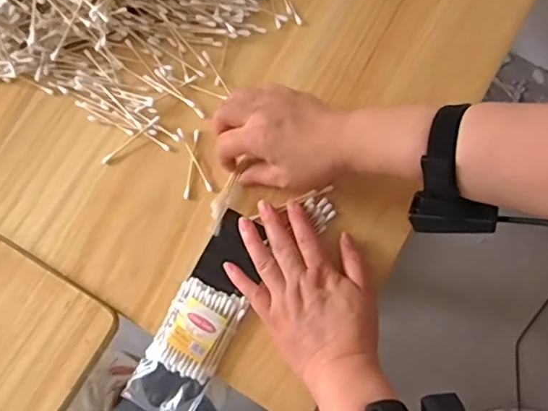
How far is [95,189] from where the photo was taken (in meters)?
0.544

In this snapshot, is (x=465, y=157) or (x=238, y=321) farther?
(x=238, y=321)

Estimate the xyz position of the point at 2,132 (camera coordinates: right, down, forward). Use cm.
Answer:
(-27.2, -7.4, 56.2)

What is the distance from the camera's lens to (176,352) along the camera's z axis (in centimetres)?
48.5

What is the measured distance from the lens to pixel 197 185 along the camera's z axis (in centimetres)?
53.8

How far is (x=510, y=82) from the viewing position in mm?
1105

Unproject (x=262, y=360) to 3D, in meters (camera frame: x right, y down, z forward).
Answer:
(-0.010, 0.135, 0.492)

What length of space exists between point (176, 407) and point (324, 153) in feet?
0.820

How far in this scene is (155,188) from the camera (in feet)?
1.767

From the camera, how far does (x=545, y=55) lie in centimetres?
105.3

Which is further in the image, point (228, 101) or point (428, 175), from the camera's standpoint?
point (228, 101)

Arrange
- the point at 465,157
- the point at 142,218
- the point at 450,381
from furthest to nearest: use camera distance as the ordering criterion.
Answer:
1. the point at 450,381
2. the point at 142,218
3. the point at 465,157

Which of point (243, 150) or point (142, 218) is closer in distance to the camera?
point (243, 150)

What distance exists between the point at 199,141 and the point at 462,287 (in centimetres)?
60.5

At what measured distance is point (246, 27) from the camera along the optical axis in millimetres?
569

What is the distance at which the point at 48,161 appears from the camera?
55.6 cm

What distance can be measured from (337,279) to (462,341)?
0.572 metres

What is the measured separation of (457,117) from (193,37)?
292mm

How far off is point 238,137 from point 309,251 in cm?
11.6

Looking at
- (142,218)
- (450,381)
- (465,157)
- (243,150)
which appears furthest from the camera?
(450,381)

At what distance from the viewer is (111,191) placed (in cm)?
54.2

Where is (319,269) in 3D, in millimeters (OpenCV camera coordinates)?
(40, 54, 480)

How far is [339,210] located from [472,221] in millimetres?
123
